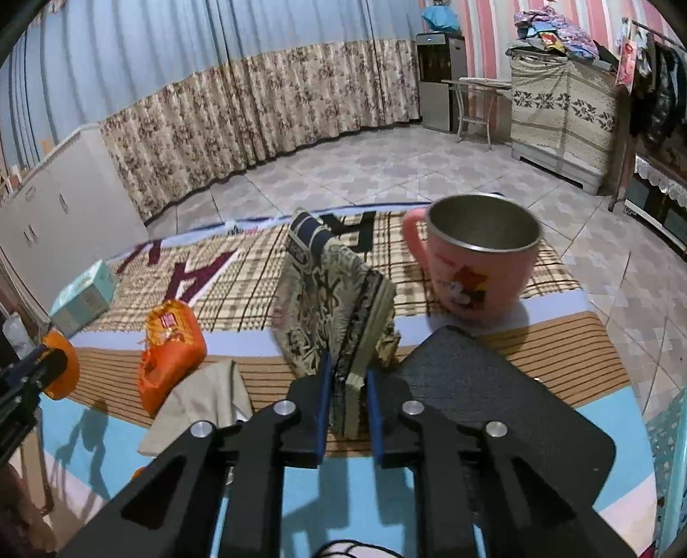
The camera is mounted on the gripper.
depth reading for the point at column 300, row 54 (meters):
1.7
distance from camera to the point at column 348, row 91 (meters):
2.0
the point at column 542, row 169 rearward offset from the upended wrapper at column 333, row 295 (meters):
1.3
the point at column 342, row 191 camera range (meters):
1.5
direct distance the point at column 520, row 140–the upended wrapper at column 333, row 295 (meters):
2.1
nearer item, the point at column 346, row 347 vs the point at column 520, row 140:
point at column 346, row 347
depth reading for the point at column 428, row 135 (meters):
2.1
